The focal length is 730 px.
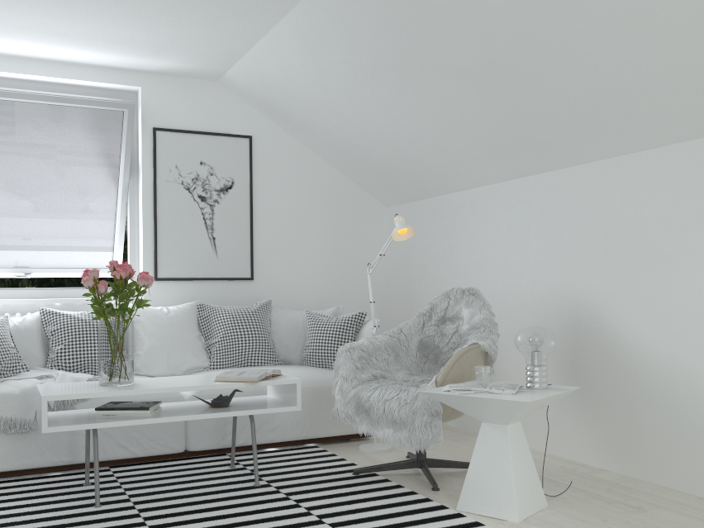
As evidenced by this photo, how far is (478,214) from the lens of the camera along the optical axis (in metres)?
4.85

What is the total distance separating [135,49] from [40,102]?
71cm

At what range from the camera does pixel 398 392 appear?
138 inches

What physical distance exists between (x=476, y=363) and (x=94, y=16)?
2801 millimetres

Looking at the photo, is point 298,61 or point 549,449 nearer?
point 549,449

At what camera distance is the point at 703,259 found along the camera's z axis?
3304mm

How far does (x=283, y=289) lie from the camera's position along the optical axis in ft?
18.2

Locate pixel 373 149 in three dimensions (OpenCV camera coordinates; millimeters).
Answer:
(146, -796, 5108)

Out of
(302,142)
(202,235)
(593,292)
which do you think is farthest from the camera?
(302,142)

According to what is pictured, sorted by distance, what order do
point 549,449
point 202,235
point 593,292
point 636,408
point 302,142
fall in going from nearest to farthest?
point 636,408 → point 593,292 → point 549,449 → point 202,235 → point 302,142

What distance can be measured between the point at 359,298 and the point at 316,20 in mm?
2423

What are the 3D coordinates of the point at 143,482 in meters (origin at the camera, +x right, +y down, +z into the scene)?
(-1.05, 1.10, 3.65)

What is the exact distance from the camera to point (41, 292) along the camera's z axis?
16.1 feet

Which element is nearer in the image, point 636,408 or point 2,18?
point 636,408

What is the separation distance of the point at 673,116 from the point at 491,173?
143 cm

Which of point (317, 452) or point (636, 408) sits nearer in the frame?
point (636, 408)

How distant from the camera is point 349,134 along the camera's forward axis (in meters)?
5.09

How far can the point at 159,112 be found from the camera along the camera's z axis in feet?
17.0

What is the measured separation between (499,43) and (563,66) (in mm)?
311

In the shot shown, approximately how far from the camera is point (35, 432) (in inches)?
148

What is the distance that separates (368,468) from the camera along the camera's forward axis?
376 centimetres

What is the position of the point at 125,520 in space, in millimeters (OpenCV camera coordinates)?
(-951, 1074, 3040)

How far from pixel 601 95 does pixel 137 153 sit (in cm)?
325
